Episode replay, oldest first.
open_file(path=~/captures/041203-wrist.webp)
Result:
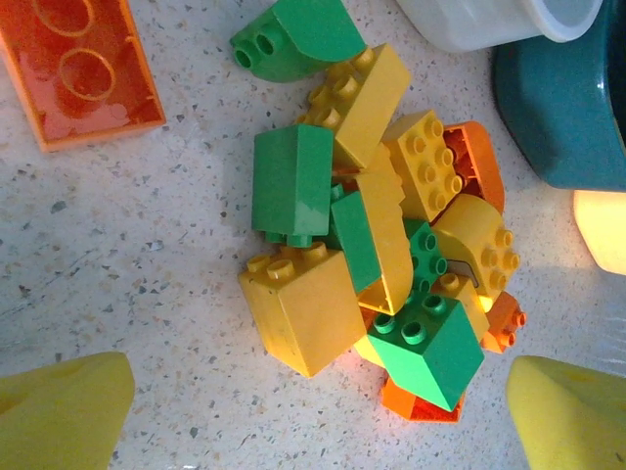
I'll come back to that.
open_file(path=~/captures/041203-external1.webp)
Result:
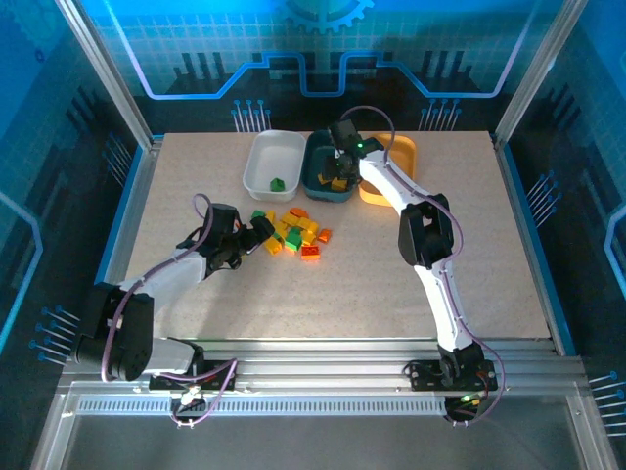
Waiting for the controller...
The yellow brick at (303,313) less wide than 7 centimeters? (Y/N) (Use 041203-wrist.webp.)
Y.

